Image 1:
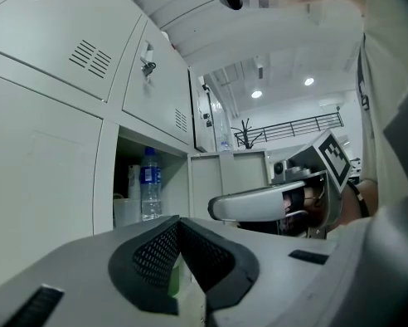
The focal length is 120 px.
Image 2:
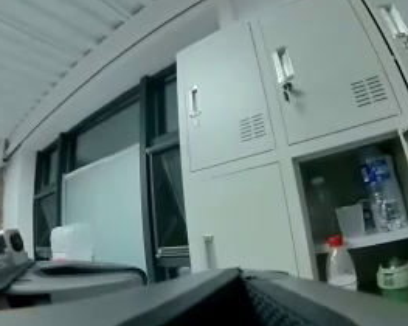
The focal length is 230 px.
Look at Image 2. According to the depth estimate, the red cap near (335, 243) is 17.1 in from the camera.
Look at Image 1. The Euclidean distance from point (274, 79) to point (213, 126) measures 200.3 in.
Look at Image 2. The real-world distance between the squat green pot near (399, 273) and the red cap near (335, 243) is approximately 5.8 in.
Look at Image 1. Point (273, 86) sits 170.1 in from the camera.
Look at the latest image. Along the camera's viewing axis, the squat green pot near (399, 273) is 13.5 in out.
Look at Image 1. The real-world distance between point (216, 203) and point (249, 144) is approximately 58.9 in.
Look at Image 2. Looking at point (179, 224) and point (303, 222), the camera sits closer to point (303, 222).
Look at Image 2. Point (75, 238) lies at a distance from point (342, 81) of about 62.3 in.
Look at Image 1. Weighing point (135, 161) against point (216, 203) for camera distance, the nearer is point (216, 203).
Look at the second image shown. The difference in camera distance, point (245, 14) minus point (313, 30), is 27.6 in.
